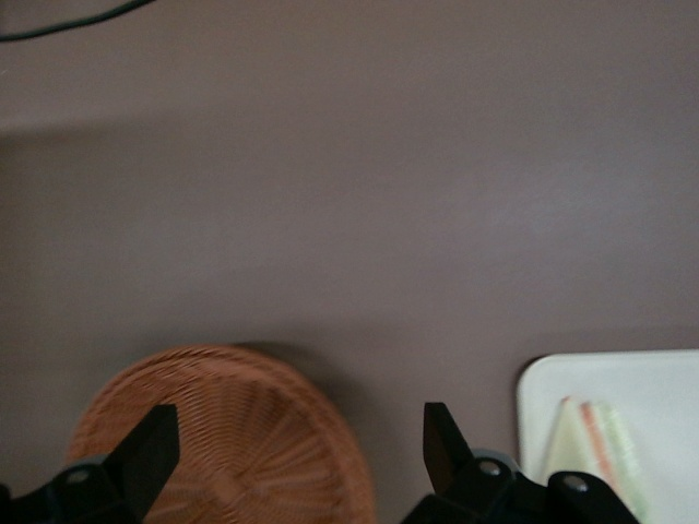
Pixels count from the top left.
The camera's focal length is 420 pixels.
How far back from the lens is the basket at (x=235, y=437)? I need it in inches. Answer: 16.3
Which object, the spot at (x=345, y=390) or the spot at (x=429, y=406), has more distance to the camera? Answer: spot at (x=345, y=390)
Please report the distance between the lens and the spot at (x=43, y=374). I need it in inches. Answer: 18.0
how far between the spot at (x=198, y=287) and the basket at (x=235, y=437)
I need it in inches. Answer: 6.0
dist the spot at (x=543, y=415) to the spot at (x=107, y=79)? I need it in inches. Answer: 21.7
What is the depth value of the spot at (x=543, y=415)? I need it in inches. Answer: 15.2
